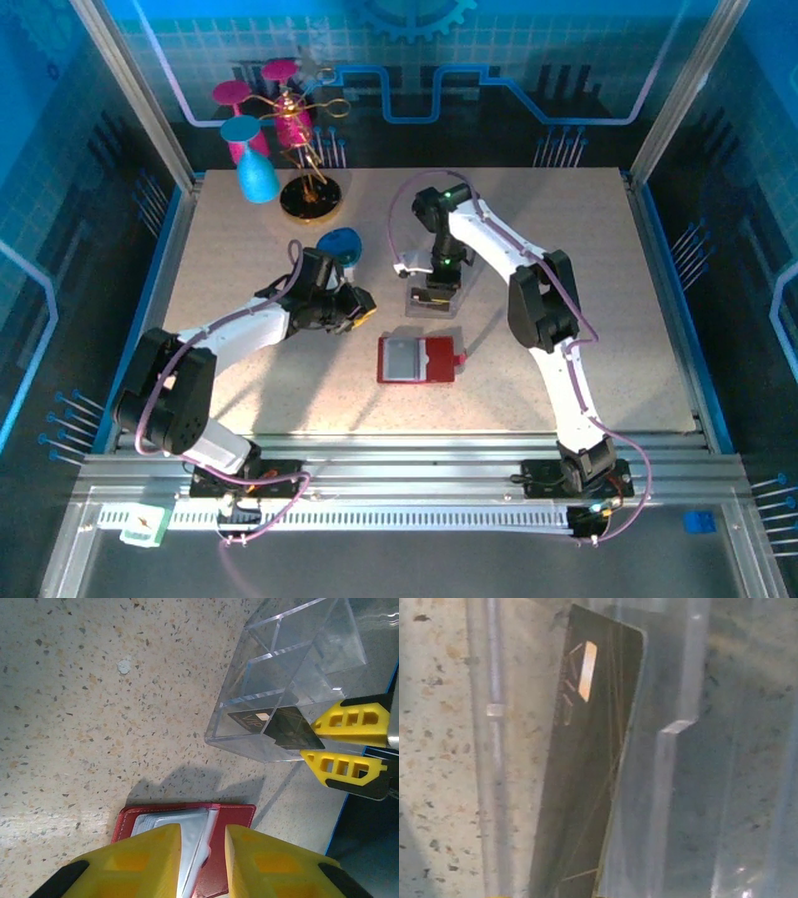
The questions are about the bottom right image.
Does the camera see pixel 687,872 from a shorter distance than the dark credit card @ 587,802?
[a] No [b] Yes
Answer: [a] No
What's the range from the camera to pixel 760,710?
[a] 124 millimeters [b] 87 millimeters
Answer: [a] 124 millimeters
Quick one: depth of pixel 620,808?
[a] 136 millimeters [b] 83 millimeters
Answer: [a] 136 millimeters
